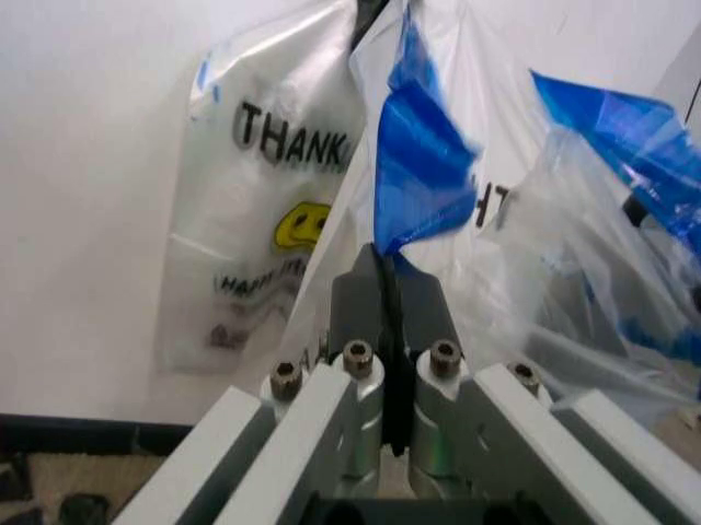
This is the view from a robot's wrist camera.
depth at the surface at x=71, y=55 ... 31.9 cm
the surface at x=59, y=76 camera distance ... 32.3 cm
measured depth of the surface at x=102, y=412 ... 50.0 cm
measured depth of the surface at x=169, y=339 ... 41.3 cm
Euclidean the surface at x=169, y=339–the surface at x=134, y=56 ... 22.6 cm
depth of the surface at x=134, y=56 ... 33.5 cm
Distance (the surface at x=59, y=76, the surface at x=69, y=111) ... 2.4 cm
